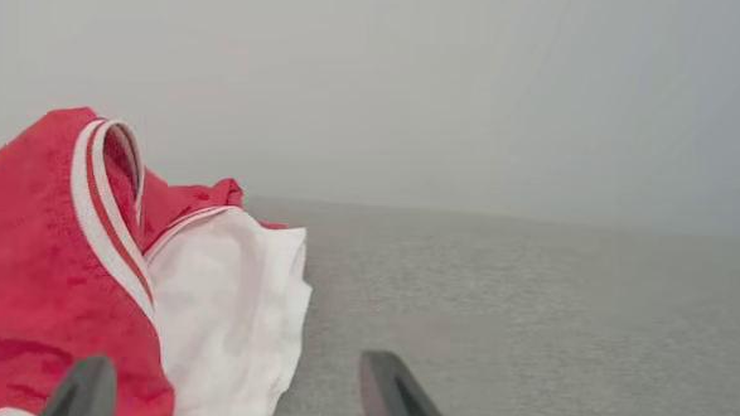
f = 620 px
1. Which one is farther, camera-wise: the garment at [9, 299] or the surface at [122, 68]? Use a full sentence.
Between the surface at [122, 68] and the garment at [9, 299], the one that lies farther from the camera is the surface at [122, 68].
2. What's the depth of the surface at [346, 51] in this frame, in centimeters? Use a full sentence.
The distance from the camera to the surface at [346, 51] is 59.1 cm.
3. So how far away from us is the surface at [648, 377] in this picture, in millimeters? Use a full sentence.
In this image, the depth of the surface at [648, 377] is roughly 299 mm.
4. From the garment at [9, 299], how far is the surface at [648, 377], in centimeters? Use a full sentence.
The surface at [648, 377] lies at a distance from the garment at [9, 299] of about 27.7 cm.
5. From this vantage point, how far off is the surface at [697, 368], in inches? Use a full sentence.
The surface at [697, 368] has a depth from the camera of 12.1 in.
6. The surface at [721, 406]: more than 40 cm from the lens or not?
No.
